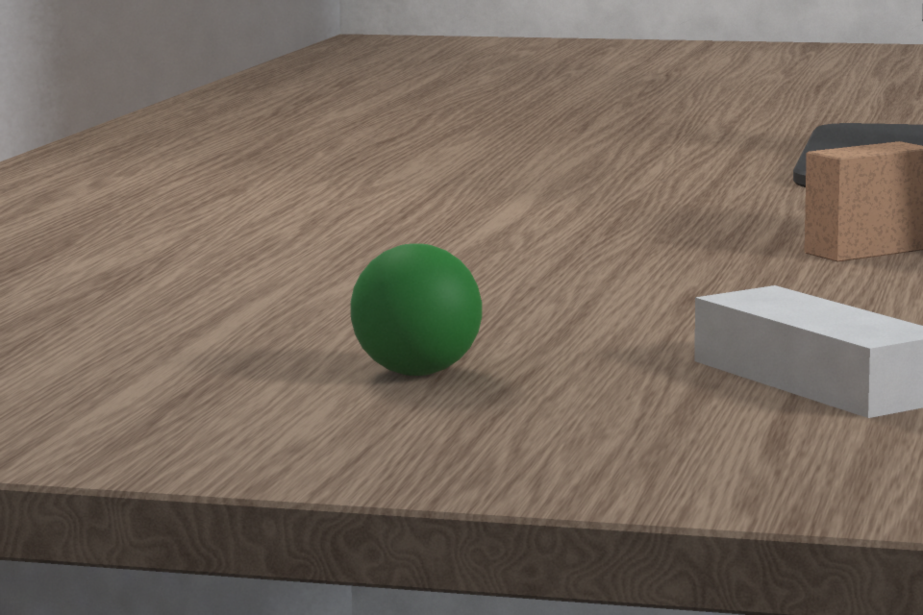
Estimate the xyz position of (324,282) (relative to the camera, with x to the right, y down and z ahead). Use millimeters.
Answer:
(-70, -12, 1257)

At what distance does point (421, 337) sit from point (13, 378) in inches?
7.10

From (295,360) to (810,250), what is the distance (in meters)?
0.343

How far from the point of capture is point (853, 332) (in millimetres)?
1014

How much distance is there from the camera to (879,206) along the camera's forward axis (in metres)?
1.302

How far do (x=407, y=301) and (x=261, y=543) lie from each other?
176 millimetres

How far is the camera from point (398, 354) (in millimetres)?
1044

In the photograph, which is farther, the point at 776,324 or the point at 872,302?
the point at 872,302

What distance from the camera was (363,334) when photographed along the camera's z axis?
104.9 cm

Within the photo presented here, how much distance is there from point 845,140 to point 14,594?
0.643 meters

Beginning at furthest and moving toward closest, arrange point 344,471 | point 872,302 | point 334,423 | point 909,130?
1. point 909,130
2. point 872,302
3. point 334,423
4. point 344,471

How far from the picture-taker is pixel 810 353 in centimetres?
101.7

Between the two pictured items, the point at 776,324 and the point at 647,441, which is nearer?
the point at 647,441

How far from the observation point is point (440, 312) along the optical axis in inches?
40.85

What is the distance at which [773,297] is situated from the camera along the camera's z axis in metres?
1.080

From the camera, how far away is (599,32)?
232.6cm

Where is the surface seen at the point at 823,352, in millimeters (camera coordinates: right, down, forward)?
(148, 18, 1010)
